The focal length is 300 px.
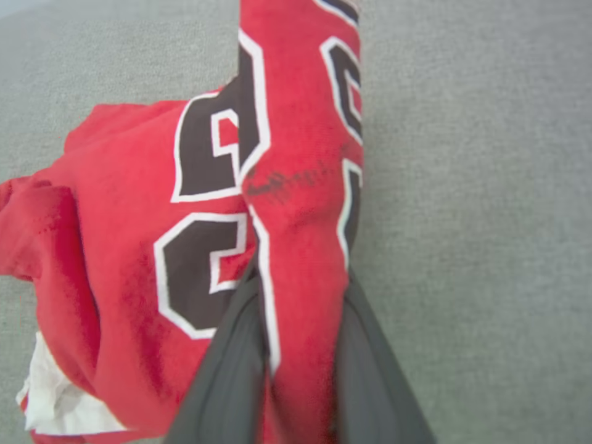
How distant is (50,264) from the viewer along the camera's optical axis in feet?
0.354

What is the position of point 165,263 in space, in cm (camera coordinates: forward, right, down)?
(9.7, -4.2, 1.3)

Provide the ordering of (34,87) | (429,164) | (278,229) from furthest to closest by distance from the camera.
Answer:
(34,87), (429,164), (278,229)

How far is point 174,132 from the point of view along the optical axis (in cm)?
10.9

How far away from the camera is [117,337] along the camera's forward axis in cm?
9.8

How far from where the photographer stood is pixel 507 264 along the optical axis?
0.440ft

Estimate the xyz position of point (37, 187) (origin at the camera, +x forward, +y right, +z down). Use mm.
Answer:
(119, -105, -14)

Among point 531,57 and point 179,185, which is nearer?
point 179,185

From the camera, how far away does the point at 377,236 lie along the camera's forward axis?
14.6 centimetres

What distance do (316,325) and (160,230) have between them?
63 mm

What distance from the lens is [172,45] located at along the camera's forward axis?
8.86 inches

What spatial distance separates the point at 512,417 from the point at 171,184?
0.529 feet

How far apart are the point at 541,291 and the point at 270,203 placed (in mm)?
133

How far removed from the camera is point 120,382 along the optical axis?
0.098 meters

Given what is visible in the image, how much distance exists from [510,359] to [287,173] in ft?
0.417

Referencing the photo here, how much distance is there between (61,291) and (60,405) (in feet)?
0.196

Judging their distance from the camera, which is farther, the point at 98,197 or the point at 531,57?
the point at 531,57

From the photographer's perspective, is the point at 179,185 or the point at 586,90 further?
the point at 586,90

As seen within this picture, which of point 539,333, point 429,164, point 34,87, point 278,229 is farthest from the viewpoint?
point 34,87

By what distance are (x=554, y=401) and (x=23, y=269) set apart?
0.221 metres

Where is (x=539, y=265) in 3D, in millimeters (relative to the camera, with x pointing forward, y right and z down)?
(132, 108, 19)

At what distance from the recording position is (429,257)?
0.140 meters

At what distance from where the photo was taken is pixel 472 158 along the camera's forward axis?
0.151m
